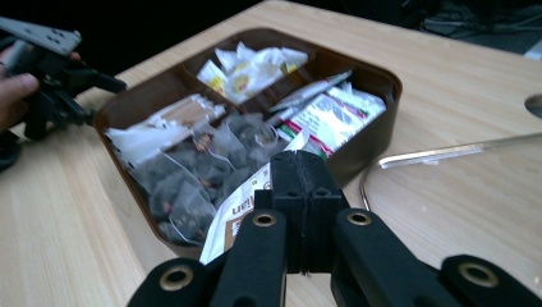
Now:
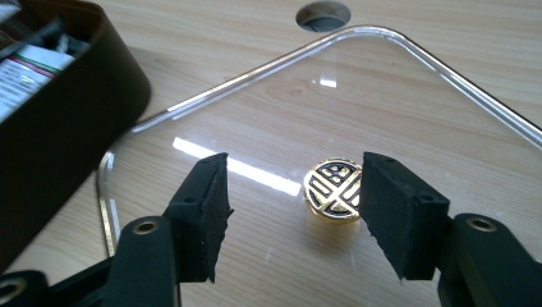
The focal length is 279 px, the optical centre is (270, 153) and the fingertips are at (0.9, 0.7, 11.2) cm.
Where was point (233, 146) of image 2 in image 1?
[471, 197]
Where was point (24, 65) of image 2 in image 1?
[333, 100]
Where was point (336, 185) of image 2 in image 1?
out of view
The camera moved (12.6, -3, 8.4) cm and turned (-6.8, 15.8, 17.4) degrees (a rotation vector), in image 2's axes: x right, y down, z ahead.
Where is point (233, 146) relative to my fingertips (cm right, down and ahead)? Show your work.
Same point in image 1: (471, 197)
Lens distortion: small
Without the rotation = (471, 197) rotated by (6.8, -15.8, -17.4) degrees = (371, 117)
Disparity in x = 371 - 233 = 138 px
Pixels from centre = 371 - 270 = 101 px
Depth = (focal length · move right - pixels from centre · move ahead) / disparity = (279 · 12.6 - 101 · 8.4) / 138 = (3515.4 - 848.4) / 138 = 2667 / 138 = 19.3 cm
Right of the camera = (x - centre x) · depth / focal length = (233 - 270) · 19.3 / 279 = -2.6 cm
Down from the camera = (y - centre y) · depth / focal length = (146 - 153) · 19.3 / 279 = -0.5 cm
Offset = (right, down, depth) - fingertips = (-2.6, -0.5, 19.3) - (0.9, 0.7, 11.2) = (-3.5, -1.2, 8.1) cm
Between the fingers? no
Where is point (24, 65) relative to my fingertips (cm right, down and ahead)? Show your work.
Same point in image 1: (333, 100)
Lens distortion: small
Without the rotation = (333, 100) rotated by (6.8, -15.8, -17.4) degrees = (233, 61)
Disparity in x = 233 - 24 = 209 px
Pixels from centre = 233 - 270 = -37 px
Depth = (focal length · move right - pixels from centre · move ahead) / disparity = (279 · 12.6 - (-37) · 8.4) / 209 = (3515.4 - (-310.8)) / 209 = 3826.2 / 209 = 18.3 cm
Right of the camera ≈ -16.3 cm
Down from the camera ≈ -5.8 cm
Offset = (right, down, depth) - fingertips = (-16.3, -5.8, 18.3) - (0.9, 0.7, 11.2) = (-17.2, -6.5, 7.1) cm
Between the fingers? no
